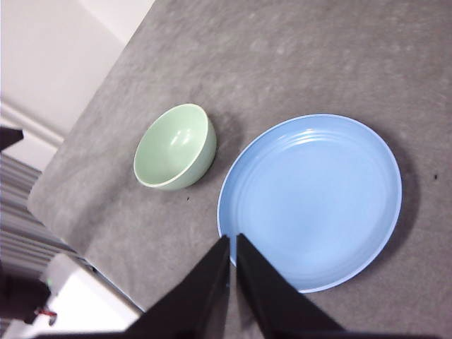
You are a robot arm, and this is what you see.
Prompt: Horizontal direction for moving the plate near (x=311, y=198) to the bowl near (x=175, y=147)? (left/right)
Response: Left

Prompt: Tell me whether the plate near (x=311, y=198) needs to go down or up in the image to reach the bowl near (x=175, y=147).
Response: Up

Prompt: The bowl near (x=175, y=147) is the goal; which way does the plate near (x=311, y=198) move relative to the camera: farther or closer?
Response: Farther

